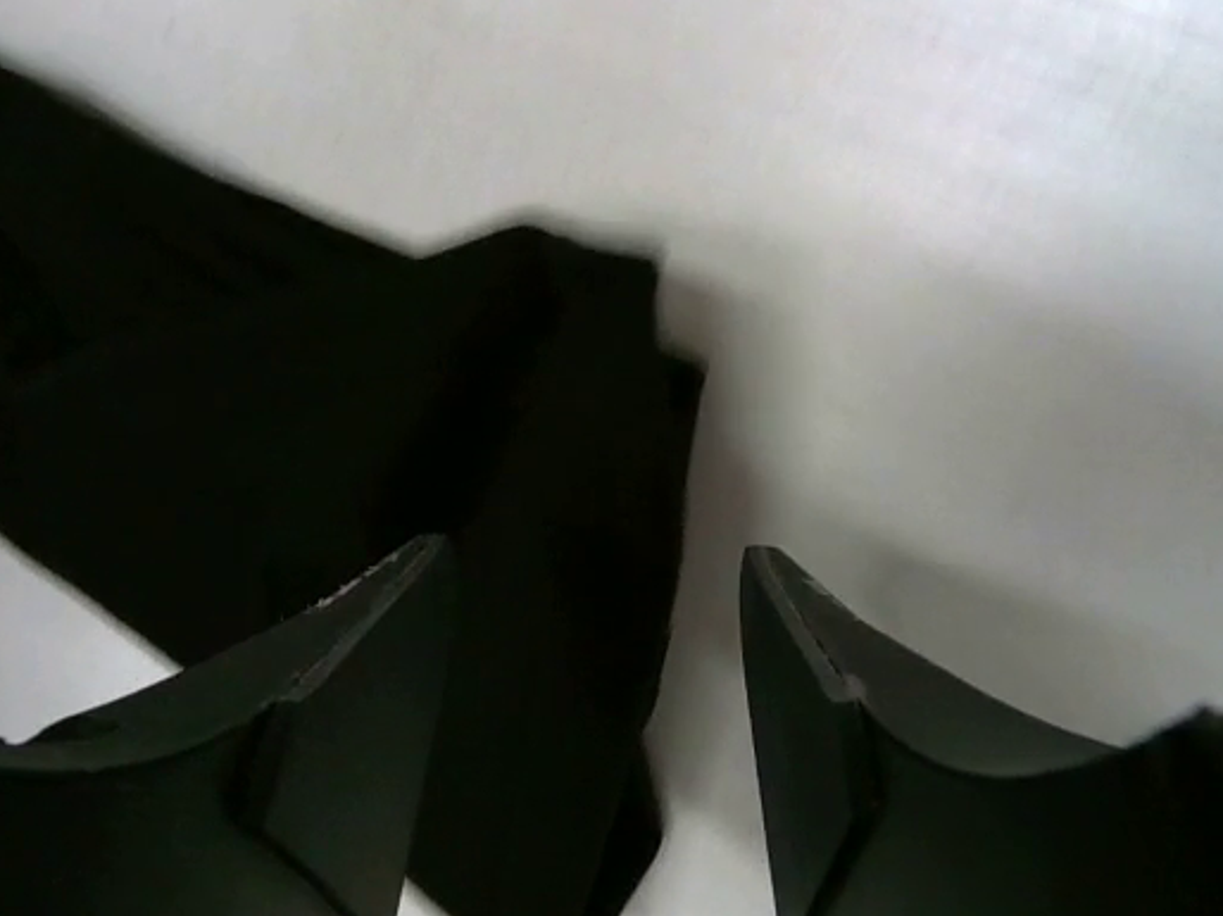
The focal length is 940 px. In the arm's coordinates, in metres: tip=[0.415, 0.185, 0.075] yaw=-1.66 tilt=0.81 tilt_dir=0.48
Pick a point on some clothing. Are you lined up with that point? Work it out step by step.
Clothing: at (231, 405)
Spot straight below the gripper: (734, 490)
Offset right in the image ≈ -0.141 m
Offset up in the image ≈ 0.007 m
Image right, in the arm's axes = (cos(yaw), sin(yaw)) = (cos(-1.66), sin(-1.66)) = (-0.089, -0.996)
Image up, in the arm's axes = (-sin(yaw), cos(yaw)) = (0.996, -0.089)
Move = offset right × image right + offset up × image up = -0.141 × (-0.089, -0.996) + 0.007 × (0.996, -0.089) = (0.020, 0.140) m
New position = tip + move = (0.415, 0.185) + (0.020, 0.140) = (0.435, 0.325) m
Length of the move = √(0.020² + 0.140²) = 0.141 m
Lined up (within 0.02 m)? 0.141 ≥ 0.02, so no
